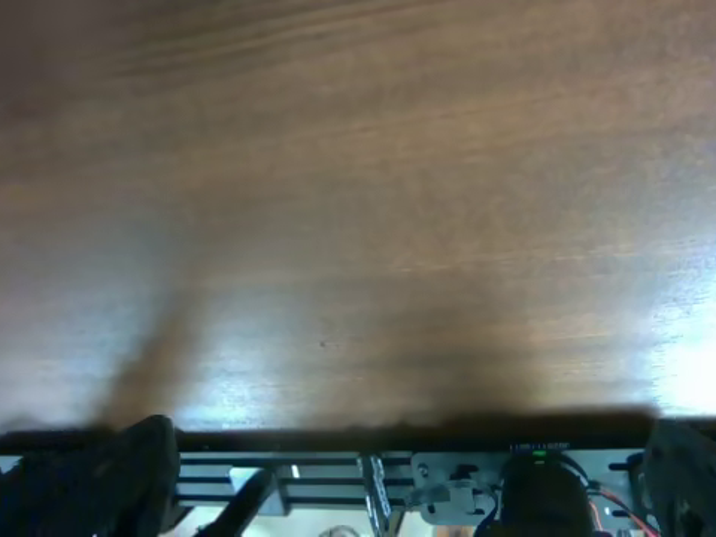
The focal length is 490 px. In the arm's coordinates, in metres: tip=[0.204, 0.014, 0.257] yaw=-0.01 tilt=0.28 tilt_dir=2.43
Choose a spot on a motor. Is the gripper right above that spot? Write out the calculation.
Motor: at (534, 485)
Spot straight below the gripper: (491, 226)
Offset right in the picture ≈ 0.041 m
Offset up in the picture ≈ -0.173 m
Picture right, in the arm's axes = (cos(yaw), sin(yaw)) = (cos(-0.01), sin(-0.01)) = (1.000, -0.010)
Picture up, in the arm's axes = (-sin(yaw), cos(yaw)) = (0.010, 1.000)
Move = offset right × picture right + offset up × picture up = 0.041 × (1.000, -0.010) + (-0.173) × (0.010, 1.000) = (0.039, -0.173) m
New position = tip + move = (0.204, 0.014) + (0.039, -0.173) = (0.243, -0.159) m
Distance to move = √(0.039² + (-0.173)²) = 0.177 m
Lined up (within 0.02 m)? 0.177 ≥ 0.02, so no
